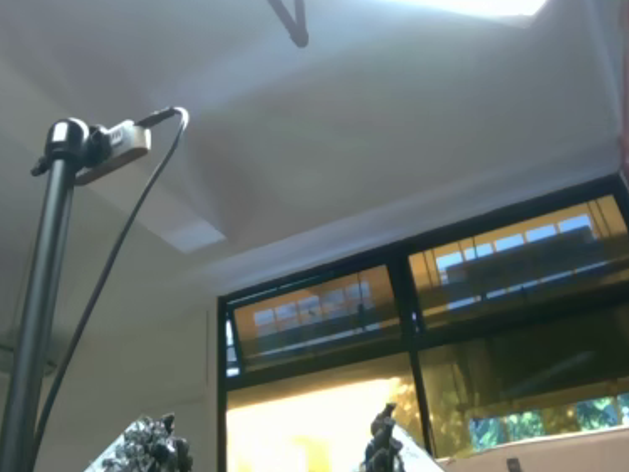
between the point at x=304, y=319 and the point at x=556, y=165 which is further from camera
point at x=304, y=319
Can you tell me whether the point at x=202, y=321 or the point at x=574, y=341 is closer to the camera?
point at x=574, y=341
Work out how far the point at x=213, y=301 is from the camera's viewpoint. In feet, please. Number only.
12.6
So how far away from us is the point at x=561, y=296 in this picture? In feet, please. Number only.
9.4
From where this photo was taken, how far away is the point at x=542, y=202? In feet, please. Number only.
10.3
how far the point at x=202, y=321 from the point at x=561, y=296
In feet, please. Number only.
7.3
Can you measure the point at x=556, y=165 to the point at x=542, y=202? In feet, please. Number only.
0.9
